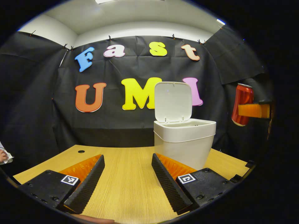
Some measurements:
- pixel <89, 106> camera distance: 0.683 meters
- measured depth of the wooden table at pixel <117, 168>: 0.398 meters
- depth of pixel <80, 122>: 0.652 meters
- pixel <150, 157> distance to camera: 0.541 meters
- pixel <123, 90> observed depth: 0.753 meters
- pixel <150, 157> to the wooden table at pixel <117, 168> straight line: 0.214 meters
- depth reading for pixel <79, 67>: 0.679 meters
- pixel <81, 74> z distance from camera: 0.683 meters
